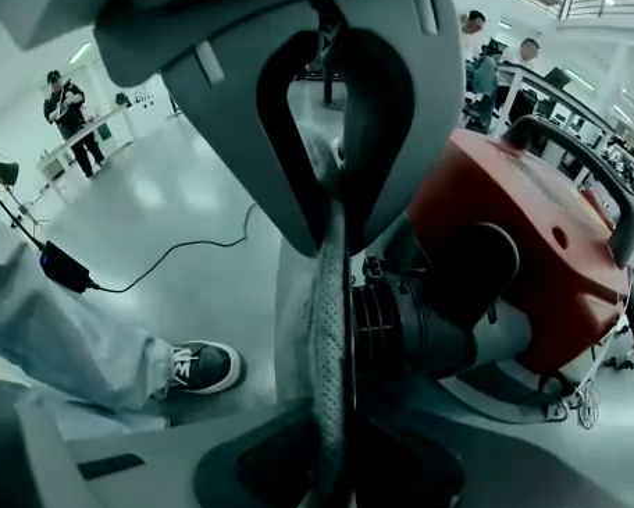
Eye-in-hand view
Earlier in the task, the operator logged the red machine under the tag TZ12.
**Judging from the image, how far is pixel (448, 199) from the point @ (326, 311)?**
Approximately 9.8 centimeters

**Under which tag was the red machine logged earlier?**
TZ12

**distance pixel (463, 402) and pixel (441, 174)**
Approximately 16.0 centimeters

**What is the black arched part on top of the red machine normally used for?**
Carrying or lifting it

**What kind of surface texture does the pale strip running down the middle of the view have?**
Dotted or woven-looking

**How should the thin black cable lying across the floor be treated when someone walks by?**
Step over it, don't snag it

